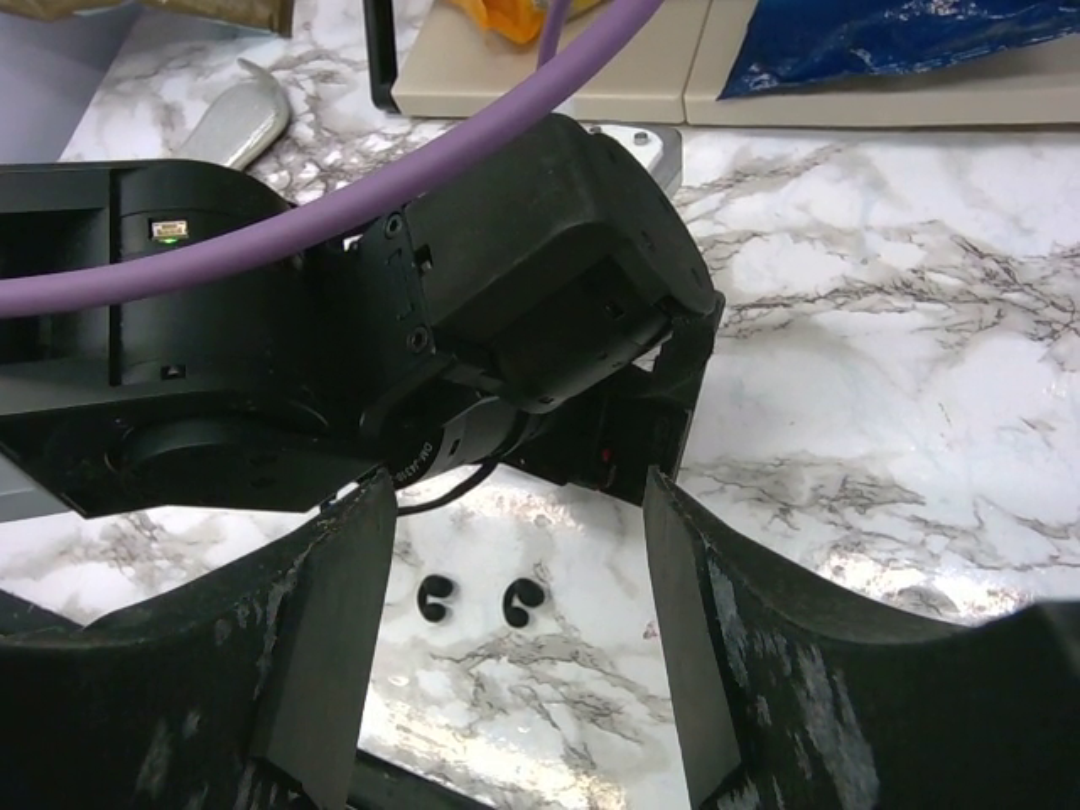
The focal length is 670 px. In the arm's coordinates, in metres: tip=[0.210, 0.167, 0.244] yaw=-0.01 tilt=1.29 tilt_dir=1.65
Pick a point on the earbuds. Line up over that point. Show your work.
Earbuds: pixel (437, 599)
Where the gripper would land: (668, 607)
Offset right in the picture ≈ -0.135 m
Offset up in the picture ≈ 0.011 m
Picture right, in the arm's axes = (cos(yaw), sin(yaw)) = (cos(-0.01), sin(-0.01)) = (1.000, -0.010)
Picture up, in the arm's axes = (-sin(yaw), cos(yaw)) = (0.010, 1.000)
Move = offset right * picture right + offset up * picture up = -0.135 * (1.000, -0.010) + 0.011 * (0.010, 1.000) = (-0.135, 0.012) m
Goal = tip + move = (0.210, 0.167) + (-0.135, 0.012) = (0.075, 0.179) m
Length of the move = sqrt((-0.135)^2 + 0.012^2) = 0.136 m
Already lined up (within 0.02 m)? 0.136 >= 0.02, so no
